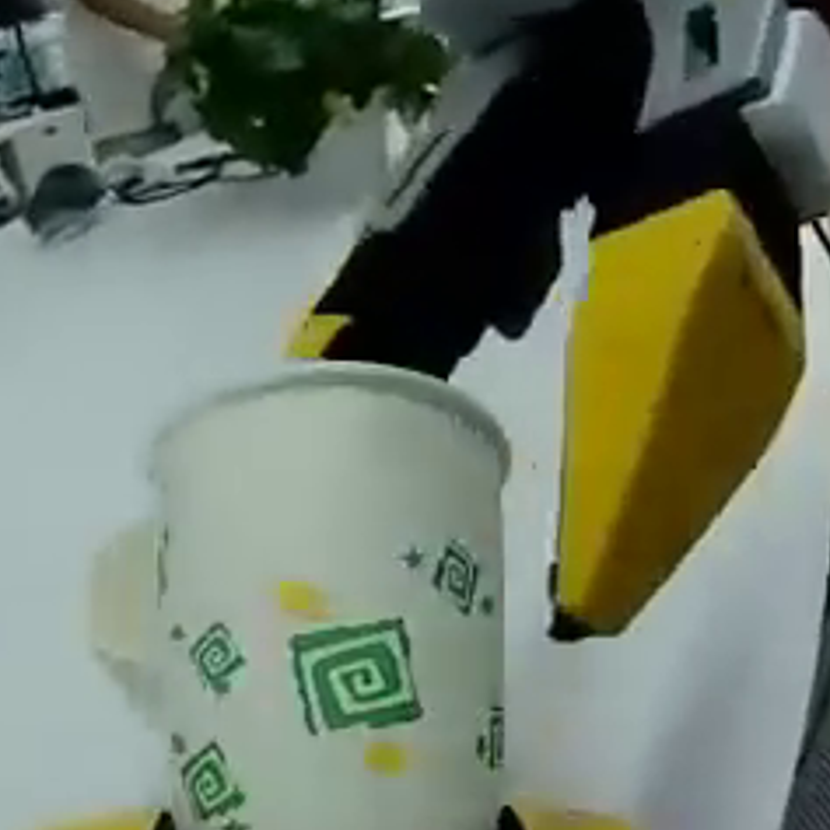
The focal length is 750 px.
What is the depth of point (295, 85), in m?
0.736
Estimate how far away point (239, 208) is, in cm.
91.7
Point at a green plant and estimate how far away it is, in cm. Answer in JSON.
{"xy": [288, 50], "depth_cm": 69.6}
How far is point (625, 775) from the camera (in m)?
0.254
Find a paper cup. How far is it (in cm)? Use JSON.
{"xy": [327, 555], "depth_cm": 10.5}
